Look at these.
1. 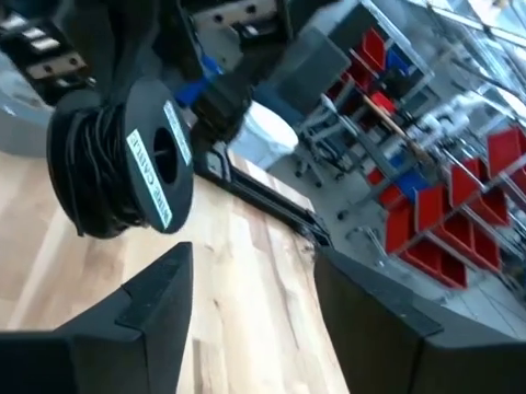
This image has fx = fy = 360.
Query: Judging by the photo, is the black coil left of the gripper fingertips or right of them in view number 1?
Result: left
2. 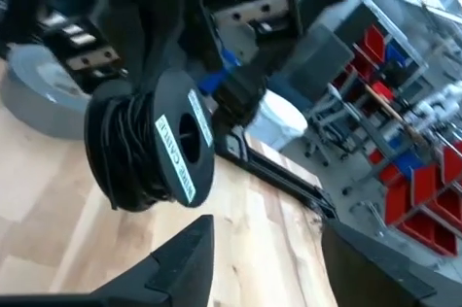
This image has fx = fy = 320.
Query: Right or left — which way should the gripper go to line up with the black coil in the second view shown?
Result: left
